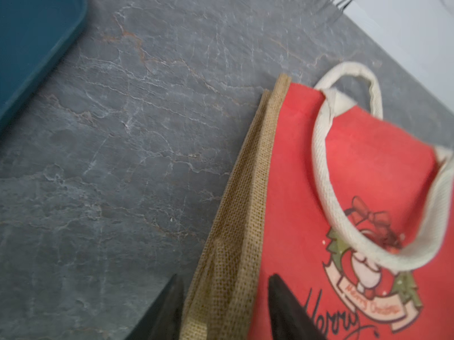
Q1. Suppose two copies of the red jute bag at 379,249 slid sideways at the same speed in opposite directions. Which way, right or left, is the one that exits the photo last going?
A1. Left.

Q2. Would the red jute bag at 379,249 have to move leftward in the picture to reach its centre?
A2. Yes.

